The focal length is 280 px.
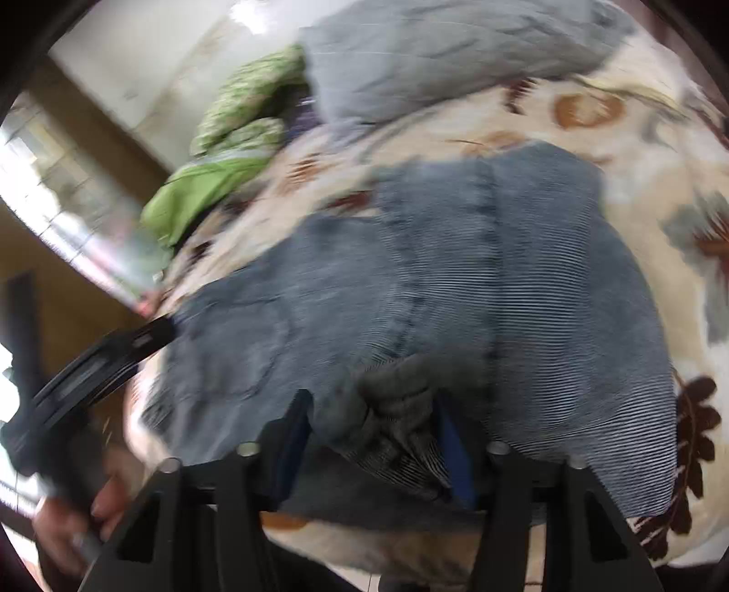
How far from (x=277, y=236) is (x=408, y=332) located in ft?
0.902

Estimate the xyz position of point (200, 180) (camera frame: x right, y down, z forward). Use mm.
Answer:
(-399, -332, 511)

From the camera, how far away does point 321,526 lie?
0.147 m

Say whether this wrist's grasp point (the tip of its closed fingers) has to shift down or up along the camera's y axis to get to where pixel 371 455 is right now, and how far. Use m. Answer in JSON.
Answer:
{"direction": "down", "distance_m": 0.026}

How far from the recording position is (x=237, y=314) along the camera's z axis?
254 millimetres

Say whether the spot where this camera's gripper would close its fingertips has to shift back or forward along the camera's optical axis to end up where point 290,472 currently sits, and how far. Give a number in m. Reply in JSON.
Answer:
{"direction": "back", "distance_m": 0.051}

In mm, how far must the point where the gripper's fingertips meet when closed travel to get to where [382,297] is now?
76

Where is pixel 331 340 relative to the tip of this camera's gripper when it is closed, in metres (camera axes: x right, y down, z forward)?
(-0.026, -0.024, 0.056)

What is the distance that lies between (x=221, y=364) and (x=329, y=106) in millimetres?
470

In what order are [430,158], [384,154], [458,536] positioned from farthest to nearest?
[384,154], [430,158], [458,536]

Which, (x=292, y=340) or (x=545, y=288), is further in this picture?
(x=292, y=340)

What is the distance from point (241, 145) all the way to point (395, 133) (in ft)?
1.274

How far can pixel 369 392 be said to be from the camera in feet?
0.418

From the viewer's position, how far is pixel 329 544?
0.461 feet

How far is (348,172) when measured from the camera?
0.364m

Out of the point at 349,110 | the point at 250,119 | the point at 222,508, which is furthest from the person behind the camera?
the point at 250,119

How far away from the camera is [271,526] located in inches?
6.60

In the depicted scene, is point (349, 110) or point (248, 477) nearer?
point (248, 477)

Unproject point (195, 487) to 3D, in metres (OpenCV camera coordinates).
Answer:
(-0.051, 0.049, 0.060)

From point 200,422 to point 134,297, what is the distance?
37.62 inches

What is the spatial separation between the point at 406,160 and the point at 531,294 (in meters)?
0.257

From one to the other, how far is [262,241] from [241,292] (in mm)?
127

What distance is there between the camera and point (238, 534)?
1.71 inches

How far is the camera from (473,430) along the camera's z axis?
0.283 ft

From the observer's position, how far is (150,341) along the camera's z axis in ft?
0.457

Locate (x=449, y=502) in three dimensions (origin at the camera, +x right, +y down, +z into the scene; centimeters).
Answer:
(3.5, 8.0, 10.1)

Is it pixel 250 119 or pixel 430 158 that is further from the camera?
pixel 250 119
